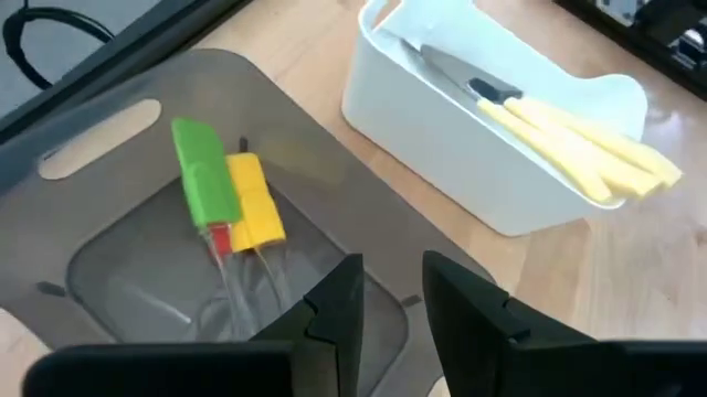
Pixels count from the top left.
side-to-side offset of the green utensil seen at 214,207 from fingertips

Roughly 8.7 centimetres left for the green utensil seen at 214,207.

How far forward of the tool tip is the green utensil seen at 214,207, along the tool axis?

8.3 centimetres ahead.

